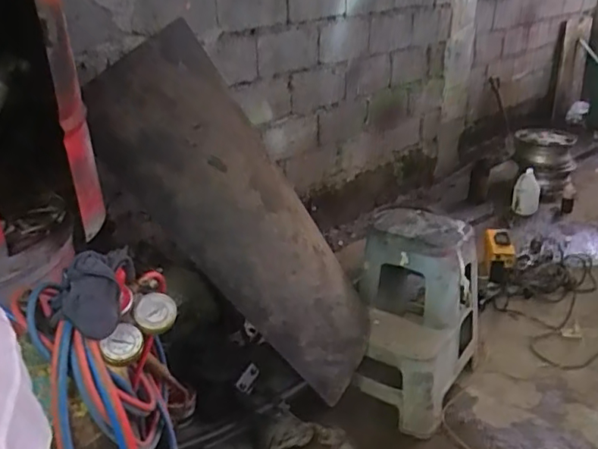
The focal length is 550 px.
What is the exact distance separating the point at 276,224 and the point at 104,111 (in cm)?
55.6

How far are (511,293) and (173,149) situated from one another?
5.679 ft

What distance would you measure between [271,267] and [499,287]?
1343mm

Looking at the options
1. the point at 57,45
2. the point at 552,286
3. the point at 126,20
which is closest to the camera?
the point at 57,45

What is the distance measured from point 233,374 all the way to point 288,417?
0.242 metres

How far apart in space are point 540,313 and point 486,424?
786mm

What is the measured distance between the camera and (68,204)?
4.311 feet

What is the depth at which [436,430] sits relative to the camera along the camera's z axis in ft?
6.106

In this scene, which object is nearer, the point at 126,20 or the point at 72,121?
the point at 72,121

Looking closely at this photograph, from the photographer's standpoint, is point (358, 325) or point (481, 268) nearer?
point (358, 325)

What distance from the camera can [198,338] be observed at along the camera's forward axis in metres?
1.662

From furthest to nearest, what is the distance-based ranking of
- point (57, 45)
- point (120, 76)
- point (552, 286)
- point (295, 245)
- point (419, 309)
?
point (552, 286), point (419, 309), point (295, 245), point (120, 76), point (57, 45)

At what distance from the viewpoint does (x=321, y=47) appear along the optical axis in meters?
2.606

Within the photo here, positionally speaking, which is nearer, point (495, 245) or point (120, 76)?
point (120, 76)

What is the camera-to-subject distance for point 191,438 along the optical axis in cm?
139.9

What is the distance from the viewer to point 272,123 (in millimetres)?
2585

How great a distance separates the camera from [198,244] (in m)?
1.514

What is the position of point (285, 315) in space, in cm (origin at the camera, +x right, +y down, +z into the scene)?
(-3.9, 26.1, 159.8)

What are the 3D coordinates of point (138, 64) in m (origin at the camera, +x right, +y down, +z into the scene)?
(-0.406, -0.403, 1.398)

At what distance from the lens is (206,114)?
1506 millimetres

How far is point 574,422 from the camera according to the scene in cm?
192.4

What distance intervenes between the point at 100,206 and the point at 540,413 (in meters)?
1.701

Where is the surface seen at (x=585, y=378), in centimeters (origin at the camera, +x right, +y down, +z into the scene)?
(110.4, 59.1, 213.2)
